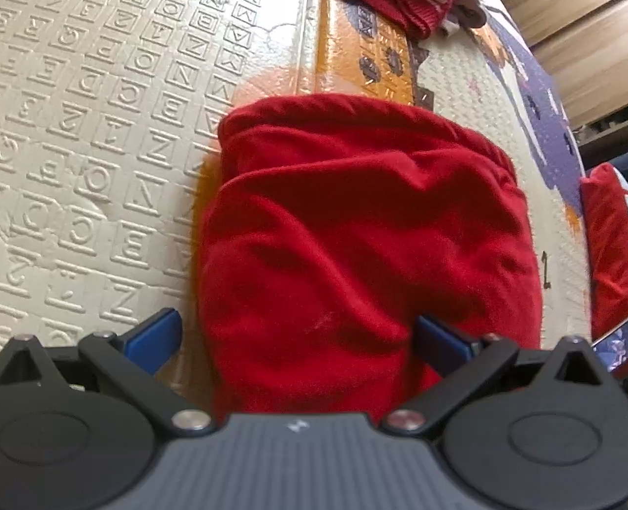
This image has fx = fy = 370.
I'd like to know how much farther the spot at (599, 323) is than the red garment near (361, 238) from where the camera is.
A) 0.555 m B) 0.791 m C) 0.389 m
C
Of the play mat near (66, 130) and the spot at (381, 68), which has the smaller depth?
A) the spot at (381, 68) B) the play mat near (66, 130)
B
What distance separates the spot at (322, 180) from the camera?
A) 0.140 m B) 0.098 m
A
